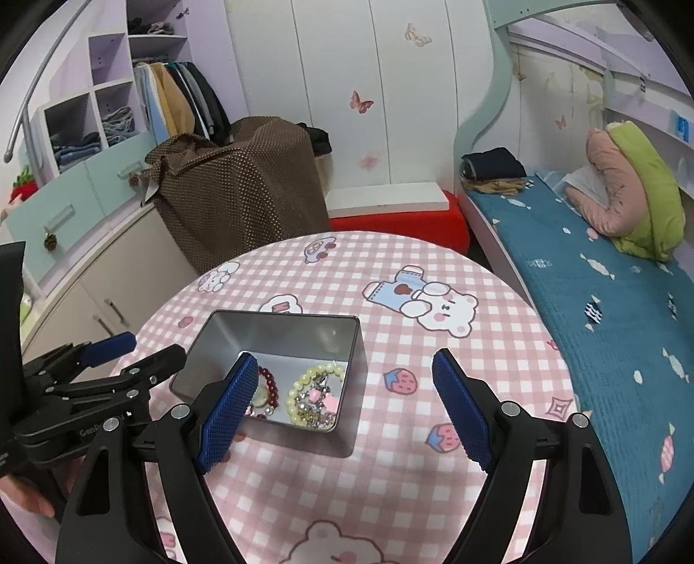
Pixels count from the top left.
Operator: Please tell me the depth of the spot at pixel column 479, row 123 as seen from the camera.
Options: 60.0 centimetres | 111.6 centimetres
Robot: 111.6 centimetres
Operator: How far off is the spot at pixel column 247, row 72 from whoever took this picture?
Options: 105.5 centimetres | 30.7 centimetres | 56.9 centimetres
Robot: 105.5 centimetres
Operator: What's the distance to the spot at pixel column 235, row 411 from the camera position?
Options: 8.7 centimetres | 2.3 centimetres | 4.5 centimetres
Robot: 8.7 centimetres
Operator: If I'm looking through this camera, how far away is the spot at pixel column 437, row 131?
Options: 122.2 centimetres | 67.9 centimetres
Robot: 122.2 centimetres
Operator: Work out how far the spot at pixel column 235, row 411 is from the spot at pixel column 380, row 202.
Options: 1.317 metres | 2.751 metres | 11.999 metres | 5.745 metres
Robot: 1.317 metres
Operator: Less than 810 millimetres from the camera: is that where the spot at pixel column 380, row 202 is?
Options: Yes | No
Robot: No
